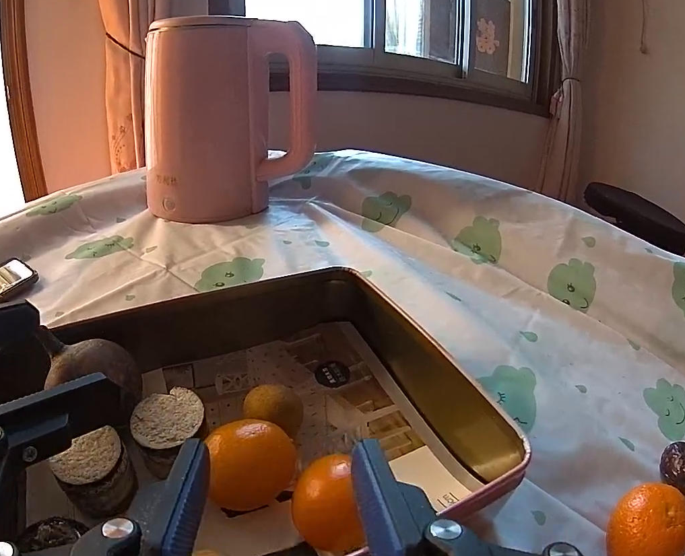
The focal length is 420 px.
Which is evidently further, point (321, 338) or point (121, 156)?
point (121, 156)

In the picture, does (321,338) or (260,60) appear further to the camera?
(260,60)

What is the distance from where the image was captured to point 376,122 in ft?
4.545

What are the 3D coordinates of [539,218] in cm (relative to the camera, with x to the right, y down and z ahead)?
(18.3, -6.0, 35.1)

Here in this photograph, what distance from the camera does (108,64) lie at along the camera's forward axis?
0.789m

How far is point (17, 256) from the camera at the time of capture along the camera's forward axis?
0.321m

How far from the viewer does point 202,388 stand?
0.201 m

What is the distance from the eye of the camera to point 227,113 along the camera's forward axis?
0.368m

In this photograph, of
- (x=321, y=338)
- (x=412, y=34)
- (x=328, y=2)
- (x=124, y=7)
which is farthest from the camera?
(x=412, y=34)

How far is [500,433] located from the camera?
0.145 m

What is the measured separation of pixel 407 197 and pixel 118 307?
282mm

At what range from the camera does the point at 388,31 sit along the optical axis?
137.3cm

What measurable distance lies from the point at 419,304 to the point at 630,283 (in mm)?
198

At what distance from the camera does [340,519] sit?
0.121 m

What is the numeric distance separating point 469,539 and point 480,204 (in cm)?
34.3

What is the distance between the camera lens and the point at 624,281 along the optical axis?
29.7 cm

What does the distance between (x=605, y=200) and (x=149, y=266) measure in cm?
196.7

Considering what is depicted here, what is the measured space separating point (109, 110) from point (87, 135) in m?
0.093

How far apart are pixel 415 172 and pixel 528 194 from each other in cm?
11.7

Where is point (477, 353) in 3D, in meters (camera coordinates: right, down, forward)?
(0.084, 0.044, 0.243)

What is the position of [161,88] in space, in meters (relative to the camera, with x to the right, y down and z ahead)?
(-0.167, -0.194, 0.349)

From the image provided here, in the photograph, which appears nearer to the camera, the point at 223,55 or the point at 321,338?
the point at 321,338

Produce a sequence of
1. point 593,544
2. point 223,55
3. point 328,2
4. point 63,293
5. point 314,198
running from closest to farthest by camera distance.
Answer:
1. point 593,544
2. point 63,293
3. point 223,55
4. point 314,198
5. point 328,2
